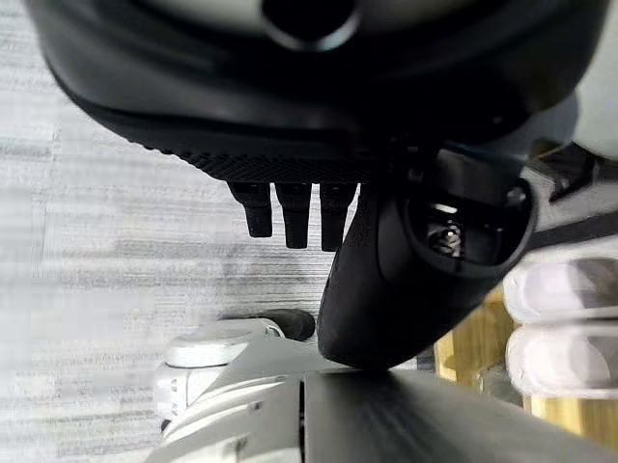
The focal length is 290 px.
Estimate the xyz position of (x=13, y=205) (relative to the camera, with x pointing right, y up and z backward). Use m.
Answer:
(-0.522, 0.062, -0.484)

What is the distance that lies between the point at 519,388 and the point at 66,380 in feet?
2.207

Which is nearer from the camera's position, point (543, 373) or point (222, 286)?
point (543, 373)

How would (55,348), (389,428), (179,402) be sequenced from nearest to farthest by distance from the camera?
(389,428) < (179,402) < (55,348)

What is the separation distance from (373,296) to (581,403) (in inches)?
14.77

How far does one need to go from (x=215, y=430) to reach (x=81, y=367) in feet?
1.905

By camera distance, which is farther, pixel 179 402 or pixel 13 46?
pixel 13 46

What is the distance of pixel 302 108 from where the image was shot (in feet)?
0.159

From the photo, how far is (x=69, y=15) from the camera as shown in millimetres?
39

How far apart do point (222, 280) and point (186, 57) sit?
1.728 feet

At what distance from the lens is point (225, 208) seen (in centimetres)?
54.7

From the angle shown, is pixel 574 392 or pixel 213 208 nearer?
pixel 574 392

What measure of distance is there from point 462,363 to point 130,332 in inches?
22.84

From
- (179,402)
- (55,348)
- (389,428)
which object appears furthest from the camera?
(55,348)

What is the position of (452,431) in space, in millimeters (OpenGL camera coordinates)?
(25, -37, -57)

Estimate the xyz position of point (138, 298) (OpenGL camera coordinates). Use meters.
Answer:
(-0.324, -0.097, -0.511)

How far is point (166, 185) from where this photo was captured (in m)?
0.533

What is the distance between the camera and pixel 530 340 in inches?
12.17

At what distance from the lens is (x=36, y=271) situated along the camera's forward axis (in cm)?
48.6

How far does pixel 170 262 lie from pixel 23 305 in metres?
0.238

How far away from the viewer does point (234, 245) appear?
0.543 meters

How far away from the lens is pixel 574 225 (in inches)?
11.75

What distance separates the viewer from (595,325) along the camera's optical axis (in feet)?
0.937
